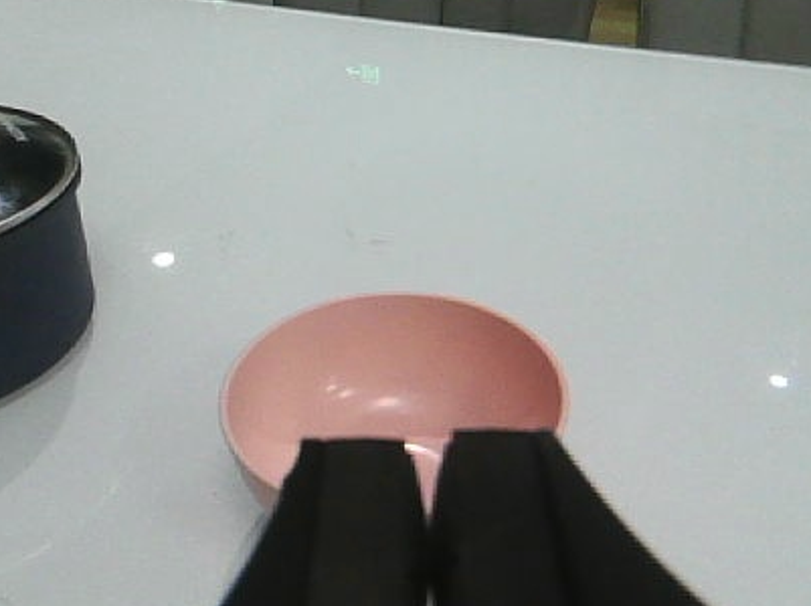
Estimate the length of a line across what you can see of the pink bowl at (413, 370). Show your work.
Actual size ≈ 13.3 cm
Edge pixels: (222, 401), (562, 393)
Size in pixels = √((562 - 222)² + (401 - 393)²) = 340 px
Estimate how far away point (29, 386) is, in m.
0.477
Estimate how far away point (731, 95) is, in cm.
78.0
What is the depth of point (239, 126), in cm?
74.0
